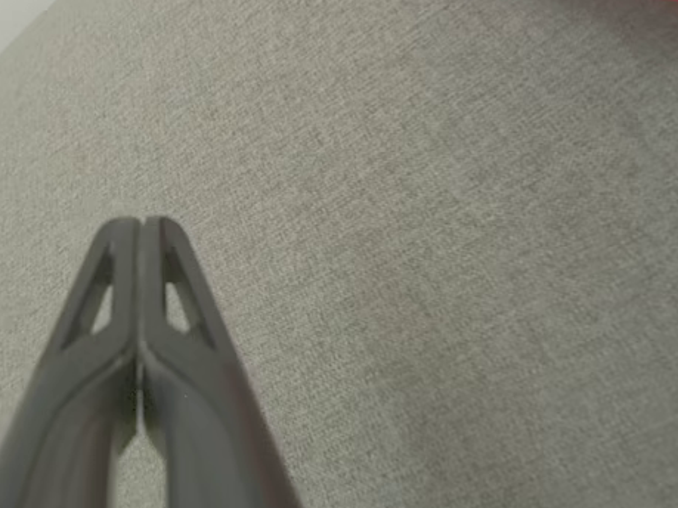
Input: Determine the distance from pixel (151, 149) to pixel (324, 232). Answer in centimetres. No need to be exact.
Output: 9 centimetres
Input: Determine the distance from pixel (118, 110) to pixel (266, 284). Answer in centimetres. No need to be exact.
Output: 12 centimetres
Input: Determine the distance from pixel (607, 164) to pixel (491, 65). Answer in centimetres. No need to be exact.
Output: 4 centimetres
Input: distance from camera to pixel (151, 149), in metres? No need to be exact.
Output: 0.25 metres
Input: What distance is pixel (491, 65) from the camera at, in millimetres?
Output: 191 millimetres
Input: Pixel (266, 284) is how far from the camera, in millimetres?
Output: 201 millimetres
